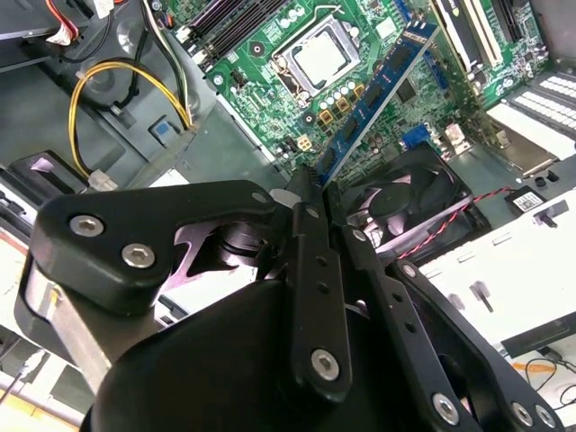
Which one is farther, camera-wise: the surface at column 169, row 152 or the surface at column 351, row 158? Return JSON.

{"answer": "surface at column 351, row 158"}

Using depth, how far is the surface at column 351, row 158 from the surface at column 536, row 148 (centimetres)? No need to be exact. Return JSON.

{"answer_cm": 15}

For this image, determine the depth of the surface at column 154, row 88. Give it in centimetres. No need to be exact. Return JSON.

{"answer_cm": 33}

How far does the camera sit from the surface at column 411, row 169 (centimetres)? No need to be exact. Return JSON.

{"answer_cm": 28}

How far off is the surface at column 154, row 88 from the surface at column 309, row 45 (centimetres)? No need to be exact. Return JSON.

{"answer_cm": 15}

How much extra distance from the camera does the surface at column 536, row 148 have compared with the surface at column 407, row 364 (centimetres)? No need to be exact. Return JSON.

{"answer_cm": 17}

